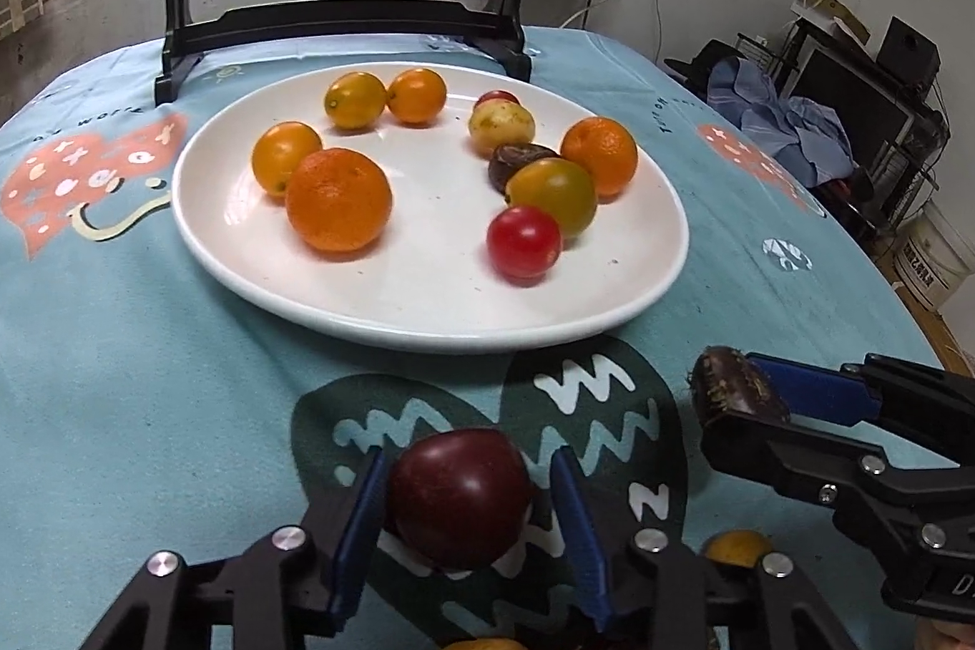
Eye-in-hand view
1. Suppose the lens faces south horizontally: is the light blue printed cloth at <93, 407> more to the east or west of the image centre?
East.
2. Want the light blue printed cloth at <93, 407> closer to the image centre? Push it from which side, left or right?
Left.
